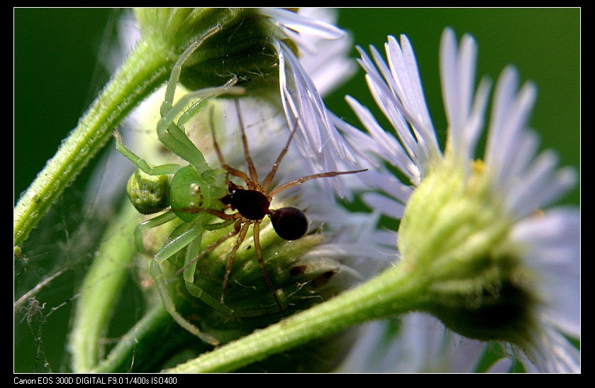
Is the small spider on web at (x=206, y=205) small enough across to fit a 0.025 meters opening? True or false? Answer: true
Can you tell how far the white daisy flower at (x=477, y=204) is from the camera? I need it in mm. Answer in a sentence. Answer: The white daisy flower at (x=477, y=204) has a depth from the camera of 37 millimeters.
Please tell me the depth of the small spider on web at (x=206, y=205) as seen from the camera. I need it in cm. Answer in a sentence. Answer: Looking through the camera, the small spider on web at (x=206, y=205) is about 4.8 centimeters away.
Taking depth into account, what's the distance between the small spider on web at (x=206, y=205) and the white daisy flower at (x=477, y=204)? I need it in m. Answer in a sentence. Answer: Between the small spider on web at (x=206, y=205) and the white daisy flower at (x=477, y=204), the distance is 0.016 meters.
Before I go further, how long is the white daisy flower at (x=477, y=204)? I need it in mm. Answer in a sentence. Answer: In the real world, the longest dimension of the white daisy flower at (x=477, y=204) is about 14 millimeters.
